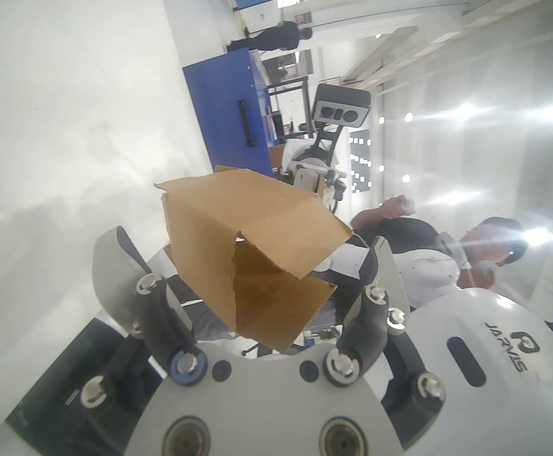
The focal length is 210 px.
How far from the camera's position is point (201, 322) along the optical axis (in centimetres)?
95.1

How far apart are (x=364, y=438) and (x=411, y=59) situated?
7400mm

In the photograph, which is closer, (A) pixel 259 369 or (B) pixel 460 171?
(A) pixel 259 369

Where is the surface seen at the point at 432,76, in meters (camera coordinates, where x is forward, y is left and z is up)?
(4.660, -3.980, 3.691)

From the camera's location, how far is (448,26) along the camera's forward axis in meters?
3.553

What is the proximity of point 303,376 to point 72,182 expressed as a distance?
31.3 cm

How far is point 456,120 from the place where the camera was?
4279 mm

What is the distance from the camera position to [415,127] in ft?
17.581

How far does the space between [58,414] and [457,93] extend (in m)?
6.848

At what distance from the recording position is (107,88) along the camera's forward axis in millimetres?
295

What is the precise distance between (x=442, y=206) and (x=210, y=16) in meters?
6.044

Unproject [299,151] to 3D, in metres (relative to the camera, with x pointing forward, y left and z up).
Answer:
(0.360, -0.053, 0.134)

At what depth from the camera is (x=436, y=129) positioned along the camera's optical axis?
4806 mm

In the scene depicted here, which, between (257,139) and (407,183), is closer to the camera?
(257,139)

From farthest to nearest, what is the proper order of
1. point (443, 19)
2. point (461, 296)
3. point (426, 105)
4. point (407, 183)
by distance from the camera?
1. point (407, 183)
2. point (426, 105)
3. point (443, 19)
4. point (461, 296)

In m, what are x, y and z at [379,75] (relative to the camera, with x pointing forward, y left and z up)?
(5.767, -3.247, 4.453)

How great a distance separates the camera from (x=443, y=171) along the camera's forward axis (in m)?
4.741

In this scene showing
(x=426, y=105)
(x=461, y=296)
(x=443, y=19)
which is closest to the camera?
(x=461, y=296)

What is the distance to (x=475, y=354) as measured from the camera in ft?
0.828

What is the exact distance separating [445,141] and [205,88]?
20.071 ft

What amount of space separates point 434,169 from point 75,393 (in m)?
6.732

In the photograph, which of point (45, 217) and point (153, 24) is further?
point (153, 24)

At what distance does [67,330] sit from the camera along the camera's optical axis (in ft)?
0.665
